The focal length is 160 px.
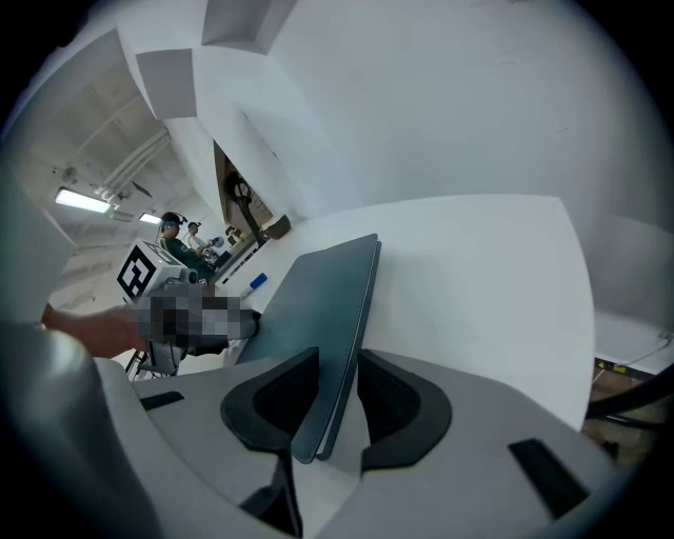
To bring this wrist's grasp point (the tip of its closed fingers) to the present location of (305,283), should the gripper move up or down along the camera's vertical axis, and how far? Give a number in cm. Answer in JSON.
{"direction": "up", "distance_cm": 3.7}

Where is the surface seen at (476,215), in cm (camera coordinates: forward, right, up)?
(14.5, 16.1, 6.4)

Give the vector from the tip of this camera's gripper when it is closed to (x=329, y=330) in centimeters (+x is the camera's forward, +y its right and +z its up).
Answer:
(2.2, -0.1, 0.3)

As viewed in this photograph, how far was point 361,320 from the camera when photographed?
12.8 cm

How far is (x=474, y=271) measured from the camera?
10.9cm

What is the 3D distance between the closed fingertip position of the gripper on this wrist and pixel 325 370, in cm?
2.3

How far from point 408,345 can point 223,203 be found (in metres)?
3.036

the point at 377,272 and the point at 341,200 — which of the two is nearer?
the point at 377,272

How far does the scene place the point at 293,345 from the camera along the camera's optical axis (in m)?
0.135

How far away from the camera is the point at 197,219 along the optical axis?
3691 mm

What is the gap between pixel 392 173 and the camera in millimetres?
242

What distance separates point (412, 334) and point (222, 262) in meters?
1.904

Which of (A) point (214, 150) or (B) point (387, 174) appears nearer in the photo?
(B) point (387, 174)

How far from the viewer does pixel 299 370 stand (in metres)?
0.080

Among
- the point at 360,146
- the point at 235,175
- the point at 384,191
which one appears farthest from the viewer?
the point at 235,175

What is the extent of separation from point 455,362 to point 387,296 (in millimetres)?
79

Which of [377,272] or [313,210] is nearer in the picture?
[377,272]

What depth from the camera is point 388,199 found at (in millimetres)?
287

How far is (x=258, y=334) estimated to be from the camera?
0.176m

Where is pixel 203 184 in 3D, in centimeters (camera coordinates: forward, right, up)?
(178.5, -200.5, 127.9)

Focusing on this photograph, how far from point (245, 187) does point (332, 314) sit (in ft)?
3.417

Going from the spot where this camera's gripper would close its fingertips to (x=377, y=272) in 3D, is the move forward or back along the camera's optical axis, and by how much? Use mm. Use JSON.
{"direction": "forward", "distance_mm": 64}

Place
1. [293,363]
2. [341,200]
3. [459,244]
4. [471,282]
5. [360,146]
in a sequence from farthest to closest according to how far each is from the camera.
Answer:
[341,200]
[360,146]
[459,244]
[471,282]
[293,363]

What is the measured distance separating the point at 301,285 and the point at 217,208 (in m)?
3.920

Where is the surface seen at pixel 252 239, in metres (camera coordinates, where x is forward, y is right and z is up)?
(1.342, -0.787, 0.283)

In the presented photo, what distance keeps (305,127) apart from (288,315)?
0.350 meters

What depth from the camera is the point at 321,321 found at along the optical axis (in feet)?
0.450
